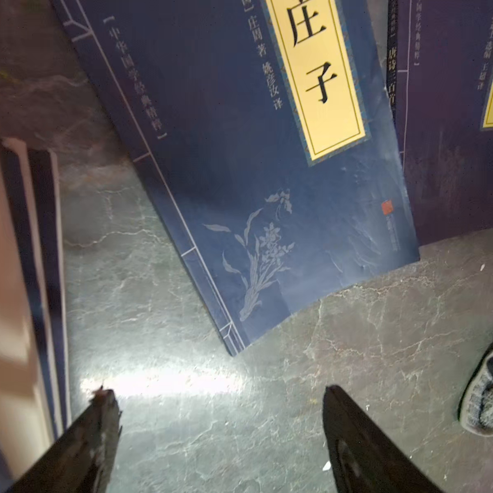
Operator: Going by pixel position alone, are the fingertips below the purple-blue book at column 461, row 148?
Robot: Yes
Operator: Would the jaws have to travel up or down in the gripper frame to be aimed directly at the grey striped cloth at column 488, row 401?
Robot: Down
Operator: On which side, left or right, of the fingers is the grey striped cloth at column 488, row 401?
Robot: Right
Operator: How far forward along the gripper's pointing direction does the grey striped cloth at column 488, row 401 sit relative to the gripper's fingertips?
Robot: 14.8 centimetres
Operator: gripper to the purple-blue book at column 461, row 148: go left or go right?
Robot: Right
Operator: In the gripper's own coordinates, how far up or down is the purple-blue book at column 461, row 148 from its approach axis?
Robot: Up: 5.3 centimetres
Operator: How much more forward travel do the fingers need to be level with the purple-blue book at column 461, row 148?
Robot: 16.4 centimetres
